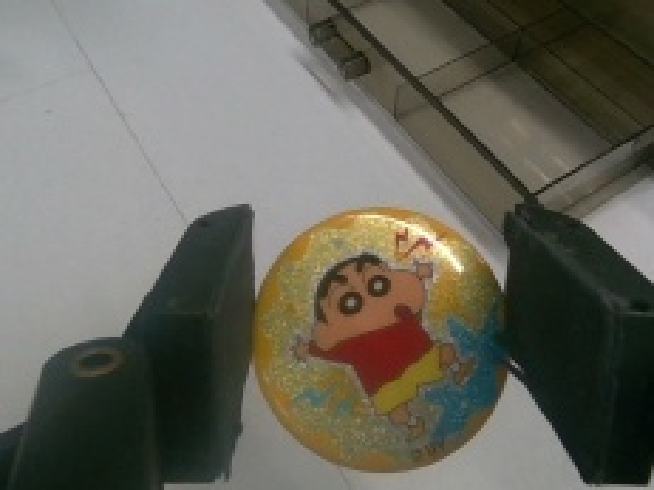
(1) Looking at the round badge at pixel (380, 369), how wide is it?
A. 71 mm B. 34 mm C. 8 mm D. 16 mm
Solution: B.
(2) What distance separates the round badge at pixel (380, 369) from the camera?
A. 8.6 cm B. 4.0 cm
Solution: A.
